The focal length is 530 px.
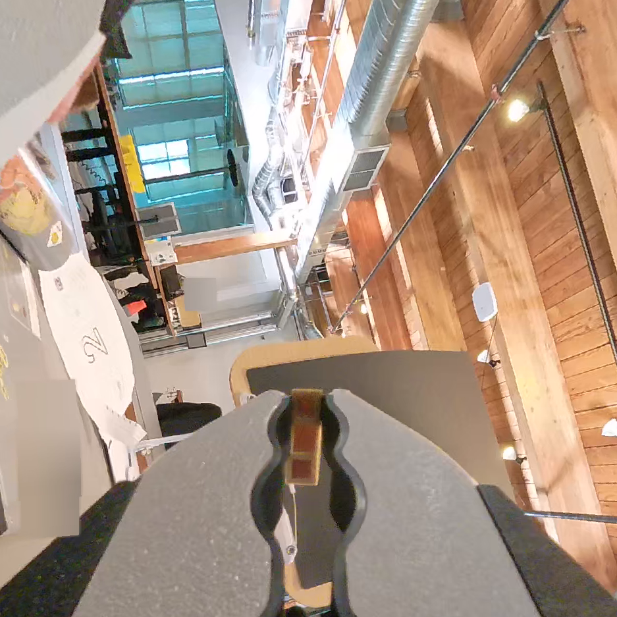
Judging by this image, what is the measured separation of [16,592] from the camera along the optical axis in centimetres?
6.6

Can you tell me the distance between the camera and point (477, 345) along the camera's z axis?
192.27 inches

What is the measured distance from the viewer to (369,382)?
747 millimetres

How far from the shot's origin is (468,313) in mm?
4983

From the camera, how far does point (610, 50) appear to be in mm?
3030

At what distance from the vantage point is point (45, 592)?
0.07 metres
